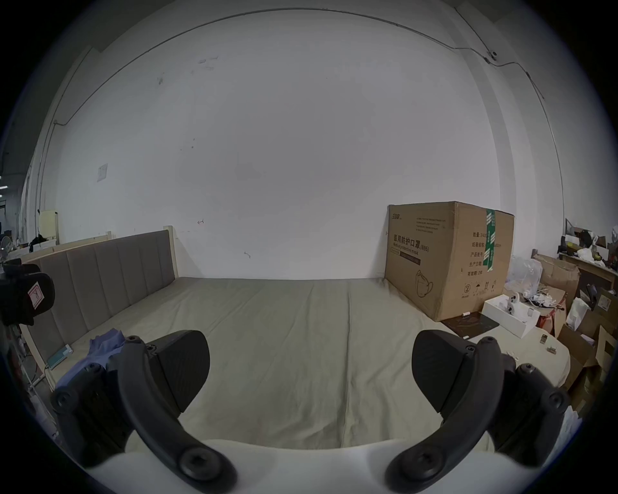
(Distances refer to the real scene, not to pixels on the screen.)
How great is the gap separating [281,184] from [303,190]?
0.464 feet

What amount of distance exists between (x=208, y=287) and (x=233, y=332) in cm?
52.2

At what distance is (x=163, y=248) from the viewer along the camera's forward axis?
973 mm

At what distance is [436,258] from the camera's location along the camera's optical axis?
65.1cm

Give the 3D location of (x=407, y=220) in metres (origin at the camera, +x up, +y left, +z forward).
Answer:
(0.147, -0.539, 0.898)

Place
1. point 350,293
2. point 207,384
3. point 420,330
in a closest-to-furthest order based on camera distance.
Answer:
point 207,384 → point 420,330 → point 350,293

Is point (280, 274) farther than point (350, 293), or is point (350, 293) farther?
point (280, 274)

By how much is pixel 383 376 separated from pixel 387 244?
925mm

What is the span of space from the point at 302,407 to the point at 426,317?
0.624 metres

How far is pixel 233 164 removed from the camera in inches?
40.82

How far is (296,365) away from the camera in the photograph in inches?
17.61

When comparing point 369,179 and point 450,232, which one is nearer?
point 450,232

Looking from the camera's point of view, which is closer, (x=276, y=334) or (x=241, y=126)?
(x=276, y=334)

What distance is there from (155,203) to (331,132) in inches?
53.97

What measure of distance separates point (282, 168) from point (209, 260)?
78.3 centimetres

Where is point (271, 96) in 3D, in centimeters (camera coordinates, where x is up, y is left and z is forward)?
(103.2, 25.6, 95.5)

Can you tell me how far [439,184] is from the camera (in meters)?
1.070

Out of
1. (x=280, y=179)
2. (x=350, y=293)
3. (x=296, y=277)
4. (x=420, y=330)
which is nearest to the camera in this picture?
(x=420, y=330)

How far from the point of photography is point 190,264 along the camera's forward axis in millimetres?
1137

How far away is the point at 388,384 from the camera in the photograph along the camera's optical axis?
35.2 centimetres

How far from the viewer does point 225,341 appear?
529 mm

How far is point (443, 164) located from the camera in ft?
3.409

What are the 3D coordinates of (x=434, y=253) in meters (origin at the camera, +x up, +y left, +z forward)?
(-0.027, -0.540, 0.668)
